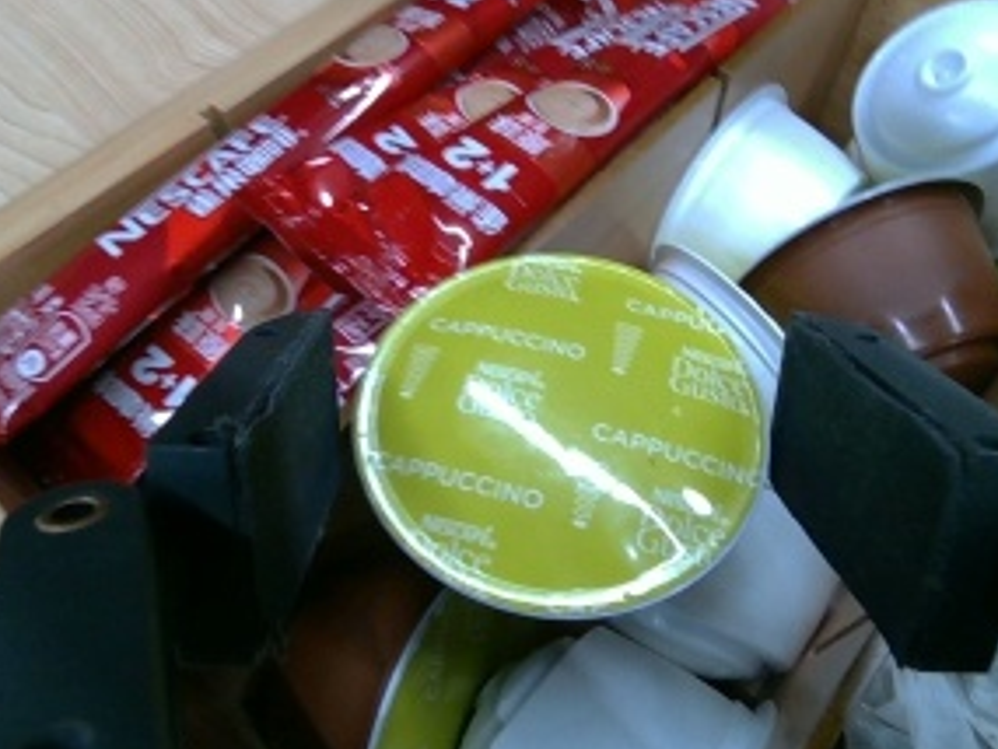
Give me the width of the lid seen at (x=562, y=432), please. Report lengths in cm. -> 4.6 cm wide.
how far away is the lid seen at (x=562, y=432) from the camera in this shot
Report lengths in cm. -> I'd say 8.4 cm.
